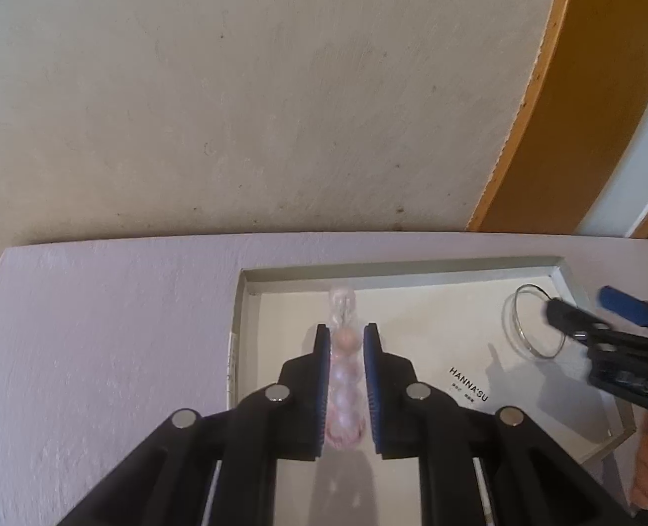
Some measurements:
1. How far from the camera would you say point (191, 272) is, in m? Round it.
0.24 metres
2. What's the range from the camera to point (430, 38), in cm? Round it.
16 centimetres
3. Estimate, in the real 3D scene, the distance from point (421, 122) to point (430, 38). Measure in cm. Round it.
7 centimetres
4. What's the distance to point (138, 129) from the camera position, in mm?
196 millimetres
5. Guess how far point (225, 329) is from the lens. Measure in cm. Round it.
21 centimetres
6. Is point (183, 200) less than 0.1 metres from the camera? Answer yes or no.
no
